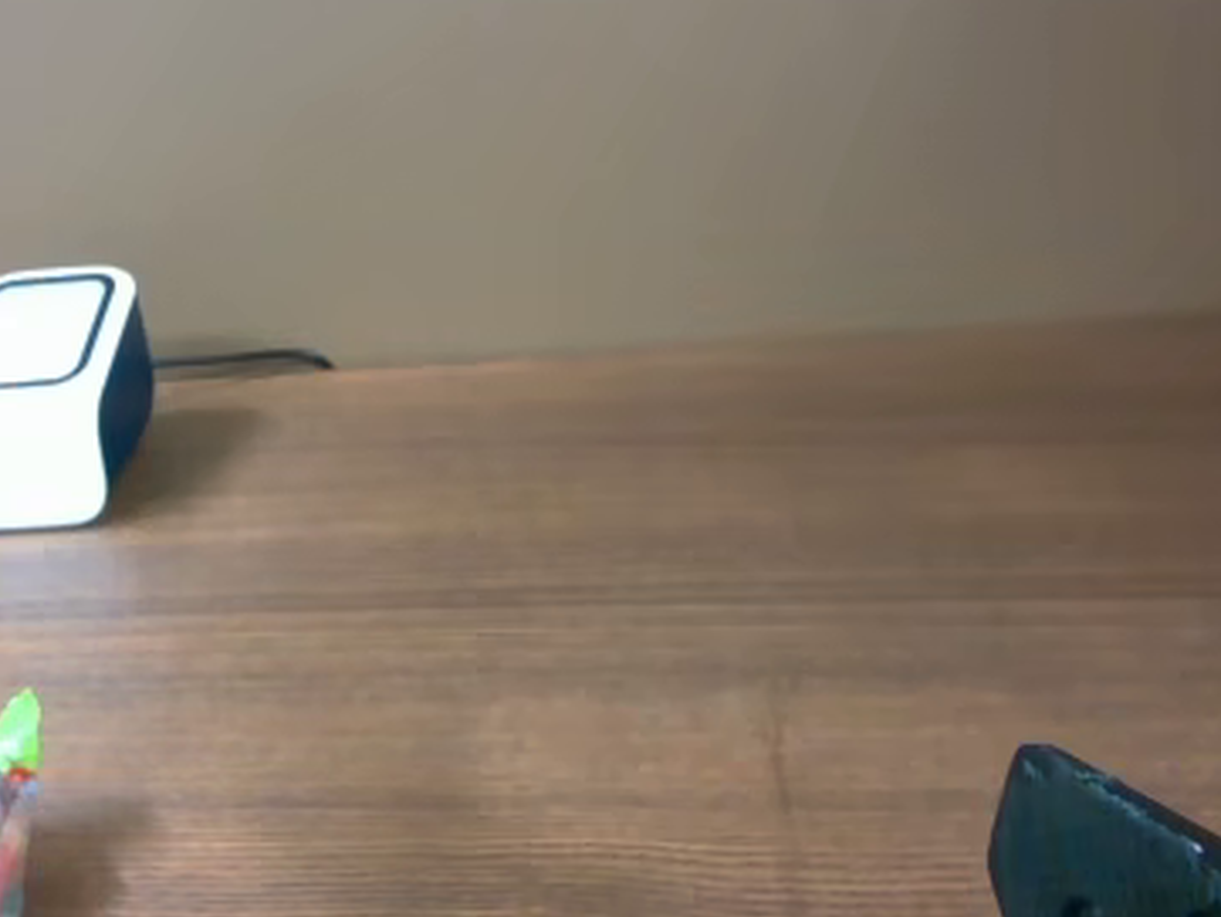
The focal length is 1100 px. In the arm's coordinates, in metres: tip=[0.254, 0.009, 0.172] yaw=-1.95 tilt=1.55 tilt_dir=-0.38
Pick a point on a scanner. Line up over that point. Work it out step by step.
Scanner: pixel (32, 397)
Spot straight below the gripper: below the image
Offset right in the image ≈ -0.210 m
Offset up in the image ≈ 0.373 m
Image right, in the arm's axes = (cos(yaw), sin(yaw)) = (cos(-1.95), sin(-1.95)) = (-0.370, -0.929)
Image up, in the arm's axes = (-sin(yaw), cos(yaw)) = (0.929, -0.370)
Move = offset right * image right + offset up * image up = -0.210 * (-0.370, -0.929) + 0.373 * (0.929, -0.370) = (0.424, 0.057) m
Target = tip + move = (0.254, 0.009) + (0.424, 0.057) = (0.678, 0.066) m
Distance to move = sqrt(0.424^2 + 0.057^2) = 0.428 m
Lined up to begin with (within 0.02 m)? 0.428 >= 0.02, so no
